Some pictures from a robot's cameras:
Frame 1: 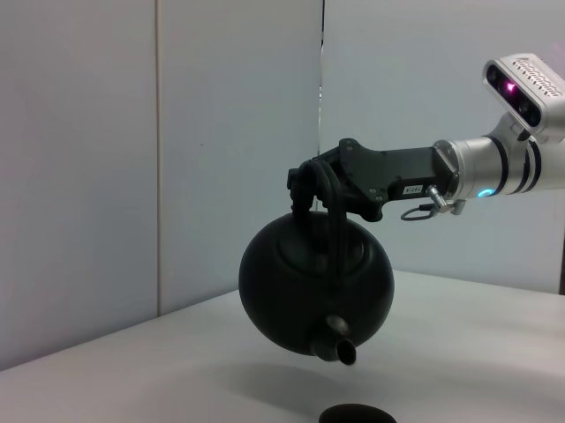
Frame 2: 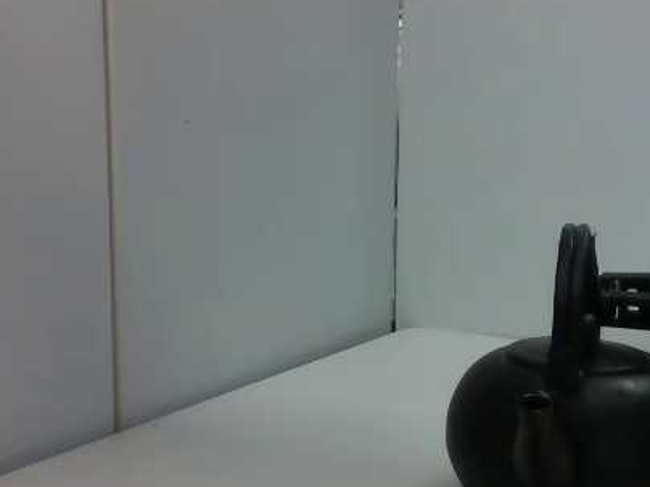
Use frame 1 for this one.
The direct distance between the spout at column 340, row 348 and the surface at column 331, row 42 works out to 702 millimeters.
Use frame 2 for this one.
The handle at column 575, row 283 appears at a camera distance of 479 millimeters.
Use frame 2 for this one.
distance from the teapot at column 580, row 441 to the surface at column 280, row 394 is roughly 338 millimeters
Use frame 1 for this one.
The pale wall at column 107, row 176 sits 578 millimeters from the camera.
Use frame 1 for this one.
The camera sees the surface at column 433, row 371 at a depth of 507 millimeters.
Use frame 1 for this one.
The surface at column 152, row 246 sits 643 millimeters from the camera.
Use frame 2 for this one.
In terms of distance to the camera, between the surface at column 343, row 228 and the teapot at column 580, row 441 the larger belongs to the surface at column 343, row 228.
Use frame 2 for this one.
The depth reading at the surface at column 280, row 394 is 760 millimeters.
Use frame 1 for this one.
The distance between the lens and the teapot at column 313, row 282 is 391 millimeters.
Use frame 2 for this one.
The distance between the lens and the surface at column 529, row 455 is 440 millimeters.
